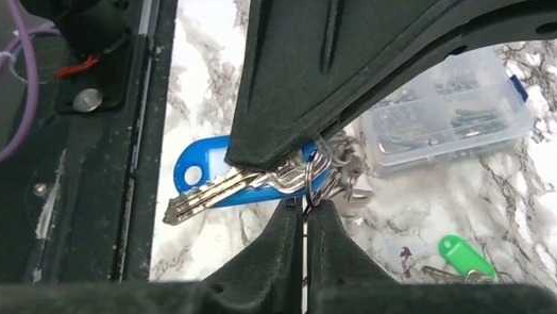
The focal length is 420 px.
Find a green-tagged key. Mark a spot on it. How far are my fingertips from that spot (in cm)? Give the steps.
Where the fingertips would meet: at (312, 210), depth ≈ 14.9 cm
Green-tagged key: at (456, 250), depth ≈ 33.1 cm
Forward = object depth − fingertip depth = 33.1 − 14.9 = 18.2 cm
Right of the fingertips ≈ 10.8 cm
Down from the fingertips ≈ 5.6 cm
Total distance = √(forward² + right² + down²) = √(18.2² + 10.8² + 5.6²) = 21.9 cm
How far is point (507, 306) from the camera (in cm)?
3.1
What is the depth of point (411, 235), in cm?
34.2
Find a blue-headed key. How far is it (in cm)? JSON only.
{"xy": [208, 183], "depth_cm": 12.4}
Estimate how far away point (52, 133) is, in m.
0.413
